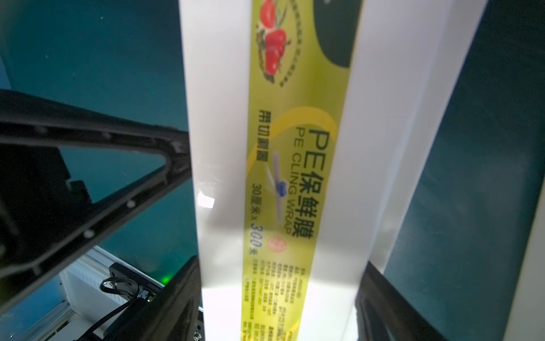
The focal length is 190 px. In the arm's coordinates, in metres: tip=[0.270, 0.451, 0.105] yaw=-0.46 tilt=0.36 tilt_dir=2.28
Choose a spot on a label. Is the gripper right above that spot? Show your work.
Label: at (303, 33)
Where the gripper would land: (273, 272)
Gap right in the picture ≈ 0.012 m
Gap up in the picture ≈ 0.094 m
Picture right, in the arm's axes = (cos(yaw), sin(yaw)) = (cos(-0.46), sin(-0.46)) = (0.896, -0.444)
Picture up, in the arm's axes = (-sin(yaw), cos(yaw)) = (0.444, 0.896)
Move = gap right × picture right + gap up × picture up = 0.012 × (0.896, -0.444) + 0.094 × (0.444, 0.896) = (0.052, 0.079) m
Target = tip + move = (0.270, 0.451) + (0.052, 0.079) = (0.322, 0.530) m
Length of the move = √(0.052² + 0.079²) = 0.095 m
Lined up (within 0.02 m)? 0.095 ≥ 0.02, so no
